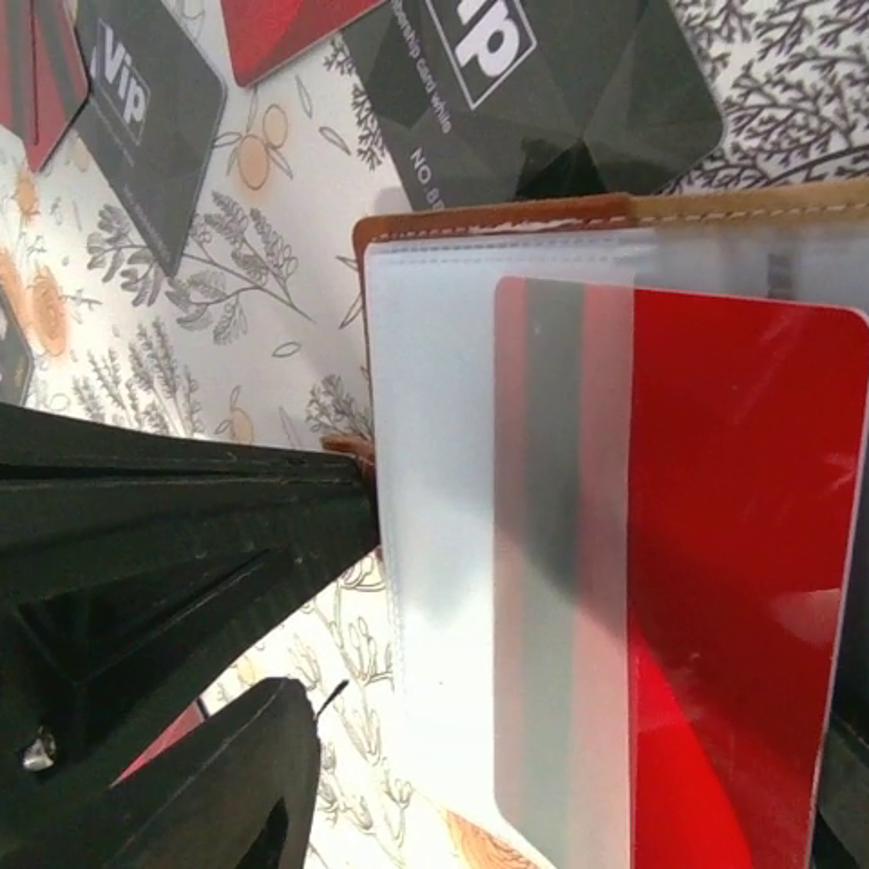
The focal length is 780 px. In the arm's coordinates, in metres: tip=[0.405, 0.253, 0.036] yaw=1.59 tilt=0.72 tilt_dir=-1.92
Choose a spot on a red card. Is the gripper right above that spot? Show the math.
Red card: pixel (706, 388)
Going straight down, the gripper lands at: (594, 690)
Offset right in the image ≈ 0.017 m
Offset up in the image ≈ 0.042 m
Image right, in the arm's axes = (cos(yaw), sin(yaw)) = (cos(1.59), sin(1.59)) = (-0.019, 1.000)
Image up, in the arm's axes = (-sin(yaw), cos(yaw)) = (-1.000, -0.019)
Move = offset right · image right + offset up · image up = 0.017 · (-0.019, 1.000) + 0.042 · (-1.000, -0.019) = (-0.042, 0.016) m
Target = tip + move = (0.405, 0.253) + (-0.042, 0.016) = (0.363, 0.269) m
Length of the move = √((-0.042)² + 0.016²) = 0.045 m
Lined up (within 0.02 m)? 0.045 ≥ 0.02, so no
